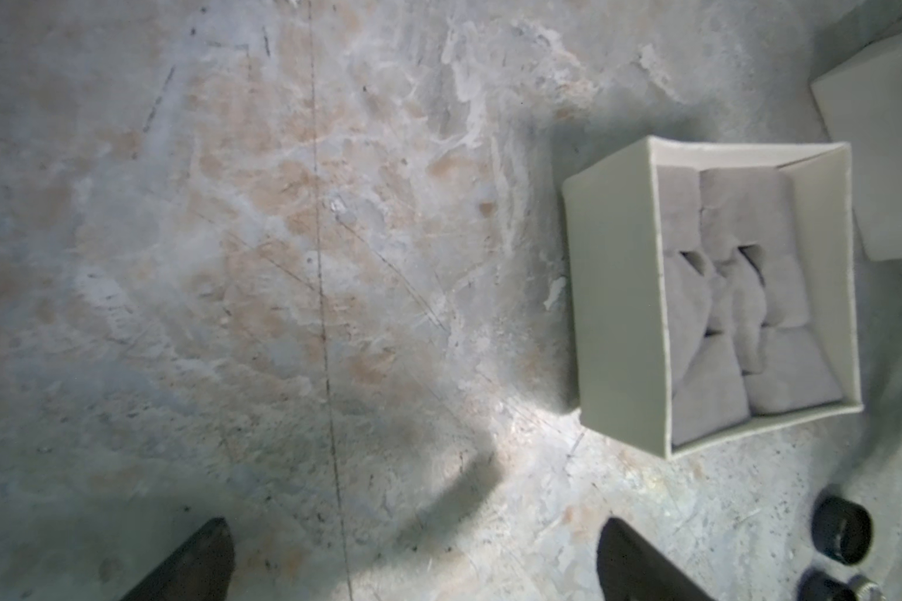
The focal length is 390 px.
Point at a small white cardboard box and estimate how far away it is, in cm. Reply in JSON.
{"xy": [610, 194], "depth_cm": 10.1}
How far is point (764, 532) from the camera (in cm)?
14.9
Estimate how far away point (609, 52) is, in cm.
12.6
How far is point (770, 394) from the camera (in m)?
0.107
